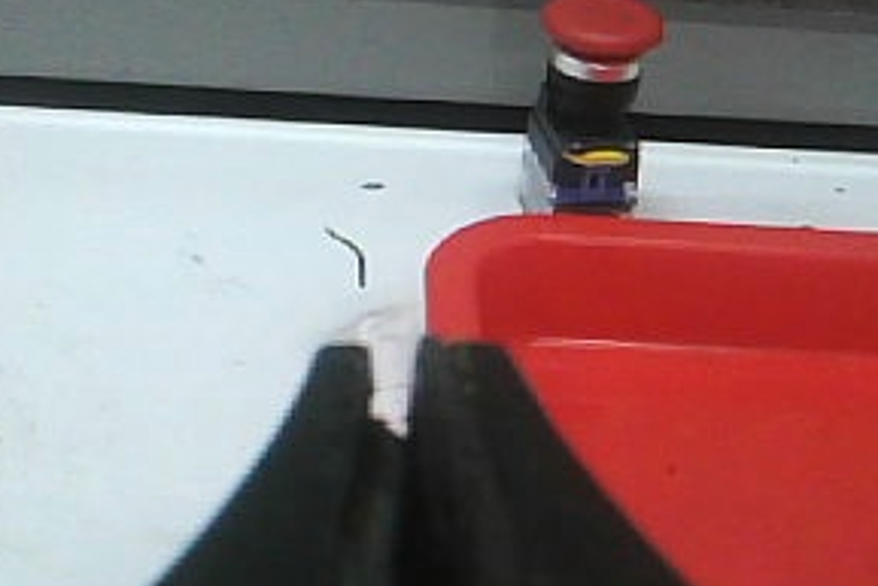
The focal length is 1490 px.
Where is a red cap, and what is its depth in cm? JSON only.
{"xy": [593, 25], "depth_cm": 45.6}
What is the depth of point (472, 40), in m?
0.540
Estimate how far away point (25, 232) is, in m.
0.462
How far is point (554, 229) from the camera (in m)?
0.428
